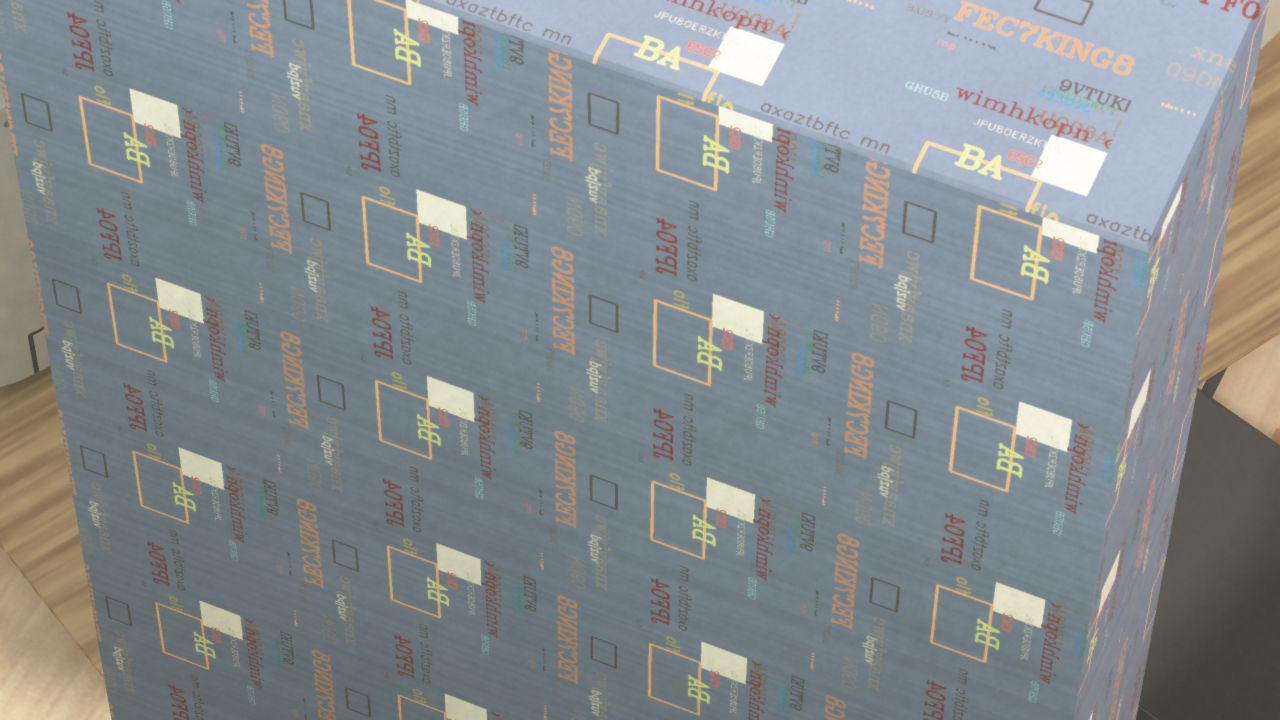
Prompt: What depth does the camera see pixel [641, 121] at?
Response: 66.6 cm

Prompt: Check if pixel [120, 462] is closer to camera than pixel [835, 284].
Response: no

Prompt: farther from camera: pixel [1253, 111] or pixel [1002, 182]?
Response: pixel [1253, 111]

Prompt: So how far away from us is pixel [863, 448] in this picture?
Response: 70.8 cm

Prompt: What's the camera's distance to pixel [142, 323]?
Response: 77.0 cm

